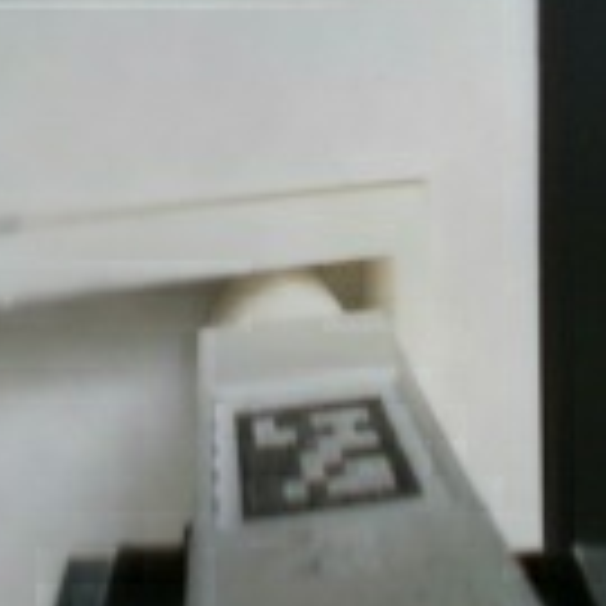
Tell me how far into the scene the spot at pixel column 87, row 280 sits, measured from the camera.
4 inches
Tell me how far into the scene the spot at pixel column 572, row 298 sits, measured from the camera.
6 inches
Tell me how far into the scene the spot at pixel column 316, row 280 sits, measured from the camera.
5 inches
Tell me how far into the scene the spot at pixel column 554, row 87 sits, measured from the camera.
6 inches
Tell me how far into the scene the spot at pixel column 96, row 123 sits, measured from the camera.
4 inches
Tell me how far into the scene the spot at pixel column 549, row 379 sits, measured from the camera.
6 inches
